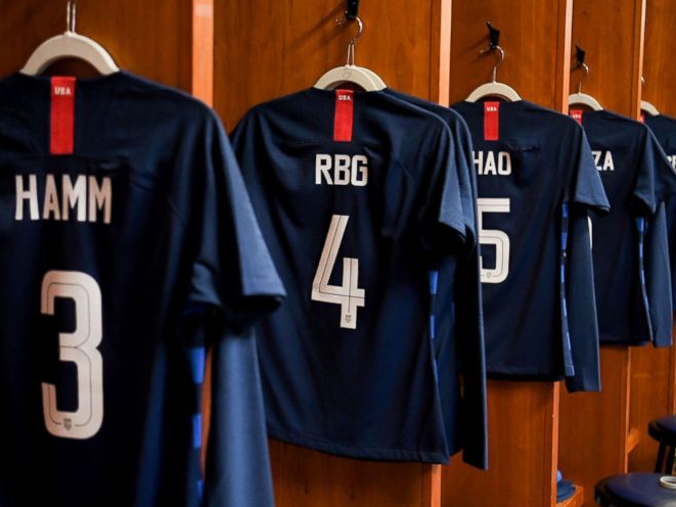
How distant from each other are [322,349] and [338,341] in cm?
4

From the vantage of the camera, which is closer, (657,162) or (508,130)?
(508,130)

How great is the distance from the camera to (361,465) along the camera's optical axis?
82.1 inches

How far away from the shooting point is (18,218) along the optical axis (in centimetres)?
131

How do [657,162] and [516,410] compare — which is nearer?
[516,410]

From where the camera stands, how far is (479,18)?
2.75 meters

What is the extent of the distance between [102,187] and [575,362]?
1868mm

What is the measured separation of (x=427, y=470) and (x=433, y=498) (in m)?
0.07

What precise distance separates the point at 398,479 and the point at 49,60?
128cm

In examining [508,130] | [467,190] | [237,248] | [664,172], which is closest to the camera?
[237,248]

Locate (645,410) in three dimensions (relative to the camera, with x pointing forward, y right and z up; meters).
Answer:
(4.40, 1.55, -0.79)

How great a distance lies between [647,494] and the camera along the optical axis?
2427 mm

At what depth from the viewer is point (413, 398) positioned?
1.92 metres

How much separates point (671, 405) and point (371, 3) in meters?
3.07

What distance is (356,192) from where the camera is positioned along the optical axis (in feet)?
6.32

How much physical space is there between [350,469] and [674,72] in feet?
9.82

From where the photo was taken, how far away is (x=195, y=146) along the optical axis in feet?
4.02

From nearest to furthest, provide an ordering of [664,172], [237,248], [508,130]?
[237,248]
[508,130]
[664,172]

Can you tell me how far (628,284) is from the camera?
326 centimetres

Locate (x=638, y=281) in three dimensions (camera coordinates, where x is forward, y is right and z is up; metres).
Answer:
(3.22, 1.11, -0.10)

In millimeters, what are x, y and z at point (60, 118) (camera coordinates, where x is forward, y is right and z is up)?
(1276, -427, 209)

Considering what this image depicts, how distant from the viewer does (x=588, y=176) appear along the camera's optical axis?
252 cm
